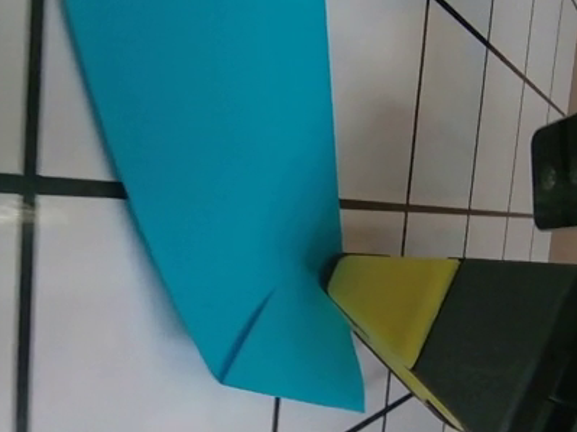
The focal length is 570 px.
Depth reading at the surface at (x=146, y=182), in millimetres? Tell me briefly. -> About 137 mm.
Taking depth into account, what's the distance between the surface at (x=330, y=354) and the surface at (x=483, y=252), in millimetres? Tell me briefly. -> Just about 217 mm.
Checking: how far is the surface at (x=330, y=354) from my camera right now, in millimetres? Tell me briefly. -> The camera is 220 mm from the surface at (x=330, y=354).
